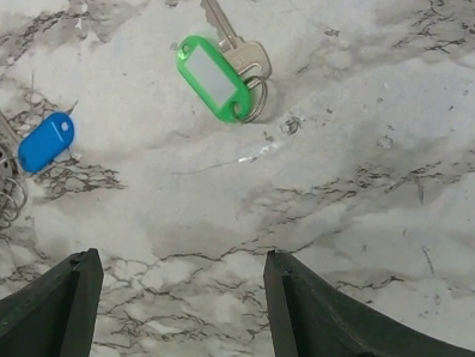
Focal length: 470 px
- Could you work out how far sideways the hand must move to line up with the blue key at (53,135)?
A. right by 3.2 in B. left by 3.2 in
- B
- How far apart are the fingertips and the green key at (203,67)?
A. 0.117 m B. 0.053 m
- A
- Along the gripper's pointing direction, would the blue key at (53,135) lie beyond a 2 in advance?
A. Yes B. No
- A
